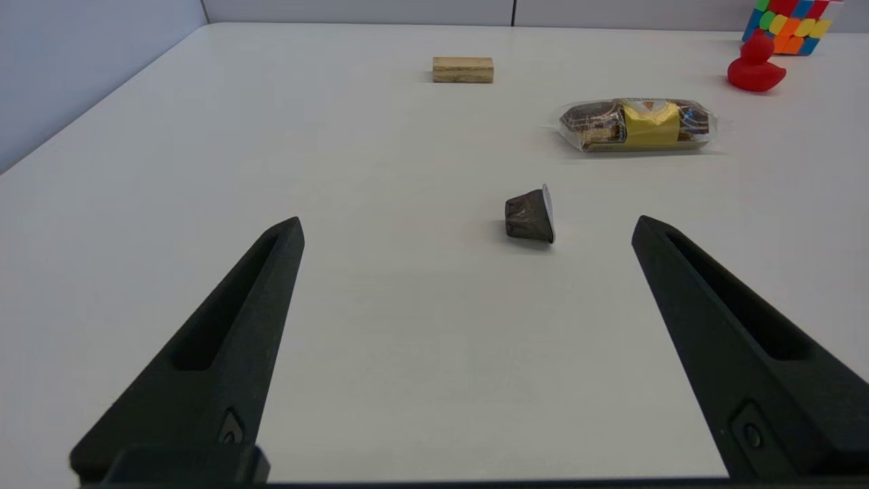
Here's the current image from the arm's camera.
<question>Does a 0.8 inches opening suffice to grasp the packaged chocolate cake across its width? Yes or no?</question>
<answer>no</answer>
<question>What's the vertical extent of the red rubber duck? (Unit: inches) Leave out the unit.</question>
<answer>1.7</answer>
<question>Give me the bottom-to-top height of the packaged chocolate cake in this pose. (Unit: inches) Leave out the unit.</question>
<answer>1.2</answer>
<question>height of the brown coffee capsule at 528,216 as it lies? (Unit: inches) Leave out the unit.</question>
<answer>0.9</answer>
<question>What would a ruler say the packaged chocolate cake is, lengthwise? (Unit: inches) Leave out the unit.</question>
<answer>4.7</answer>
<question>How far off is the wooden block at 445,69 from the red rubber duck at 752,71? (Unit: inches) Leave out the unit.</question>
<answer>11.6</answer>
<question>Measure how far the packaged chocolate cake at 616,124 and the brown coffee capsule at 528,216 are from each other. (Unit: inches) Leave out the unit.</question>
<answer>5.2</answer>
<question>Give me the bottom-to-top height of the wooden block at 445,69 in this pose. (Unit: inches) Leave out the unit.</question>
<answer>0.7</answer>
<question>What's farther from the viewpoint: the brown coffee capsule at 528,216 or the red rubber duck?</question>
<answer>red rubber duck</answer>
